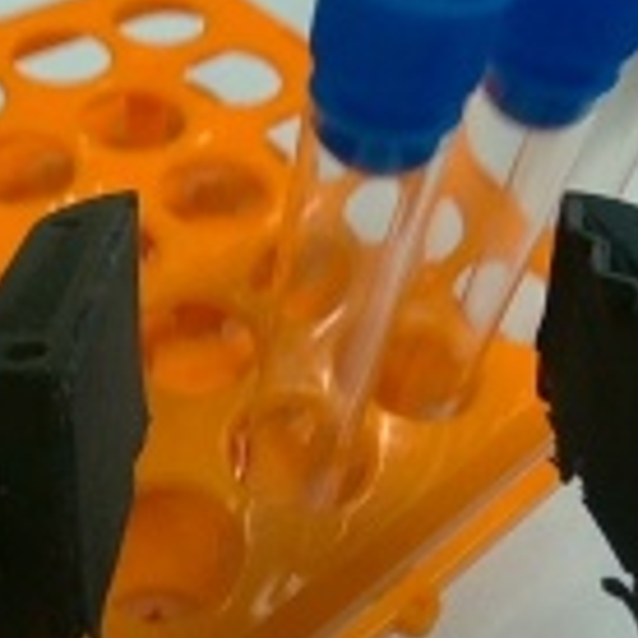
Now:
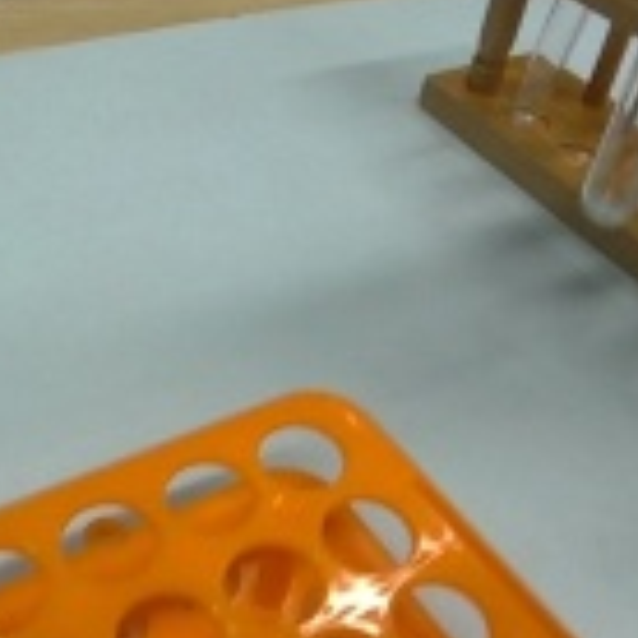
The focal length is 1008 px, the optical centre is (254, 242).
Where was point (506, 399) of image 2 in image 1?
hidden
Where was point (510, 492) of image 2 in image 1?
hidden
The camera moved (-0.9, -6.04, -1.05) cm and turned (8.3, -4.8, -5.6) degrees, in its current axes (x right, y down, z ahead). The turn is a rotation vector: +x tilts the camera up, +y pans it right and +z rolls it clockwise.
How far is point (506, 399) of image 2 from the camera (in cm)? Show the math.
Match in image 1: hidden, so can't triangulate
Estimated depth ~ 30.1 cm
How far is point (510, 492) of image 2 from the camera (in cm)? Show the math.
Match in image 1: hidden, so can't triangulate
Estimated depth ~ 27.3 cm
